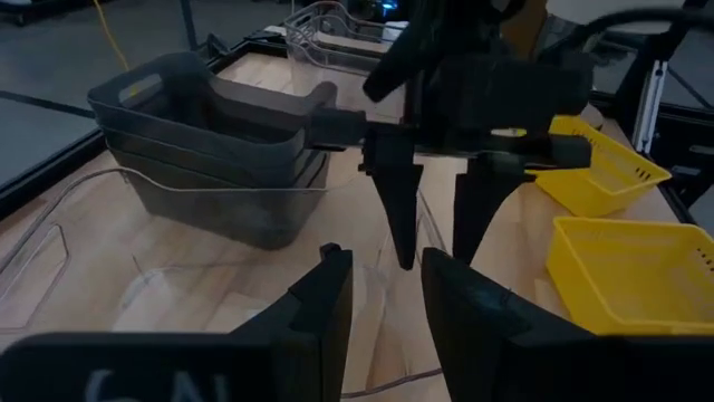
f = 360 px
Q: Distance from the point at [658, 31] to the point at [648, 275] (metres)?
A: about 0.369 metres
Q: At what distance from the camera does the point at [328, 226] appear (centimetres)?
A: about 39.1 centimetres
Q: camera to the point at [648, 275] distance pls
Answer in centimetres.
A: about 37.5 centimetres
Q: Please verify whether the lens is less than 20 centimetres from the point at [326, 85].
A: no
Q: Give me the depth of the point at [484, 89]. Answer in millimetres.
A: about 163 millimetres
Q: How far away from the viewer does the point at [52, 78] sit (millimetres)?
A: about 2551 millimetres
